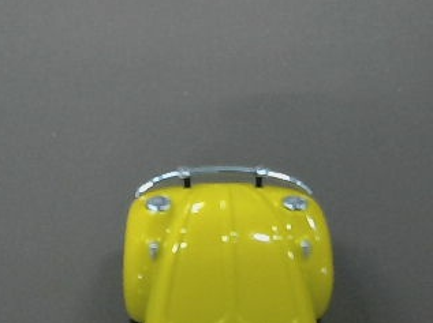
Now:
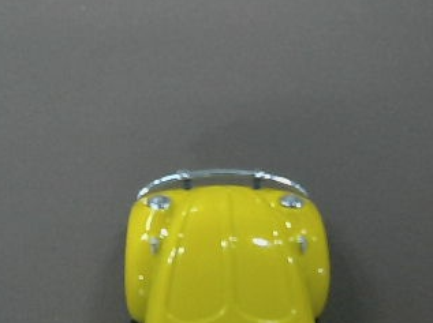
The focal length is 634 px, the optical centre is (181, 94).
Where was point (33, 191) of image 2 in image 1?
out of view
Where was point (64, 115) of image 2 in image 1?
[32, 252]
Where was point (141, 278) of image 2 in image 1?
moved
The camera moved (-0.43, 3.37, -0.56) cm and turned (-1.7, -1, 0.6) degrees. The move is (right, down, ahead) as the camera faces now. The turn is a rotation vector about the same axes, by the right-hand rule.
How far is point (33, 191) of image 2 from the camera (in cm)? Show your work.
Match in image 1: out of view, so can't triangulate
Estimated depth ≈ 18.0 cm
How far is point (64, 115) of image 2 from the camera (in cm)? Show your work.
Match in image 1: (32, 252)
Lens distortion: small
Corrected for the turn = (32, 252) rotated by (1.7, 1, -0.6) degrees = (46, 233)
Disparity in y = 233 - 115 = 118 px
Pixels from centre = 233 - 94 = 139 px
Depth = (focal length * move down - pixels from centre * move ahead) / disparity = (634 * 3.37 - 139 * (-0.56)) / 118 = (2136.58 - (-77.84)) / 118 = 2214.42 / 118 = 18.8 cm
